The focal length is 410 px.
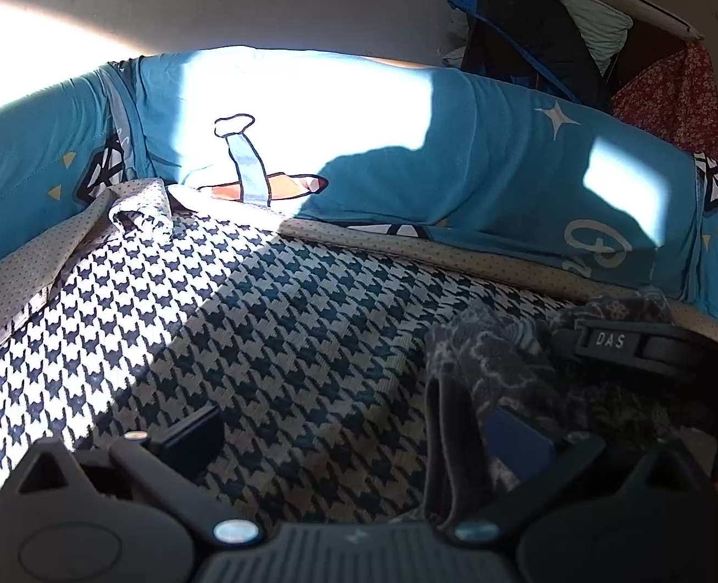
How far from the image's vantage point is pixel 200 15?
0.581m

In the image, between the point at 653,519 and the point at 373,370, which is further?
the point at 373,370

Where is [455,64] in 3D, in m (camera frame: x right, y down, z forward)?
(0.349, -0.833, 1.298)

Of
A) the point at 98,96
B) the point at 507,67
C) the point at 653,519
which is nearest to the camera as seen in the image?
the point at 653,519

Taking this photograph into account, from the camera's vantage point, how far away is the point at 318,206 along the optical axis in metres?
0.423

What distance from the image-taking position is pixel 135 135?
420 mm

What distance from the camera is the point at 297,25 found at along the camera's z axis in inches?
30.50

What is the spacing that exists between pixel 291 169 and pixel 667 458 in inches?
16.24

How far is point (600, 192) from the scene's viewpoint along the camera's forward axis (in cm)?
35.3

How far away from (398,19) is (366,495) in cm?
126.3

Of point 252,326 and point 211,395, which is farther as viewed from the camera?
point 252,326

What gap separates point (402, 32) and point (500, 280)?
3.503 feet

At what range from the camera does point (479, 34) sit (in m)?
1.111

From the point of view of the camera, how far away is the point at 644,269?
1.186ft

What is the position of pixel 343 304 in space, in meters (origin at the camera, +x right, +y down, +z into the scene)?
(-0.012, 0.010, 0.322)

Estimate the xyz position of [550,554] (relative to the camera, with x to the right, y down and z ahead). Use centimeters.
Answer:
(3.0, 4.0, 4.8)

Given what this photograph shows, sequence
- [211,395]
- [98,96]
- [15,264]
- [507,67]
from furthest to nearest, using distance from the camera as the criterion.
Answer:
[507,67] > [98,96] > [15,264] > [211,395]

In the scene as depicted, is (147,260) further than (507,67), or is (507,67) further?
(507,67)

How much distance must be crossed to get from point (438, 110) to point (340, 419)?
0.983 ft

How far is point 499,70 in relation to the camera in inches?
46.42

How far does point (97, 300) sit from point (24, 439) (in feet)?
0.448

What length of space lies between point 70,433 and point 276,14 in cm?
85.8

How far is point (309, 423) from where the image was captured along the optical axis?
0.776 ft
